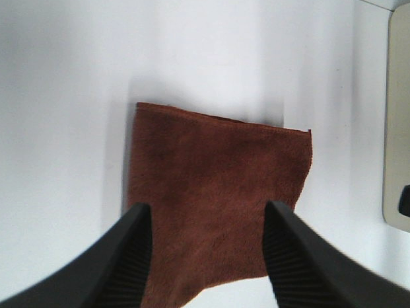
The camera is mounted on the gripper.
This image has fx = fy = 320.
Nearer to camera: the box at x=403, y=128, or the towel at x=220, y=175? towel
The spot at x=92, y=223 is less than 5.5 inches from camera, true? No.
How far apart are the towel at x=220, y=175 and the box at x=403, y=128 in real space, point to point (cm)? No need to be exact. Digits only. 29
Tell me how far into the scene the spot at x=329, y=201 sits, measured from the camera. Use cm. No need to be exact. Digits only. 39
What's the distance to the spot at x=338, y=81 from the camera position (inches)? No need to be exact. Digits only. 15
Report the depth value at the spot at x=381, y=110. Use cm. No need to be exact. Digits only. 44
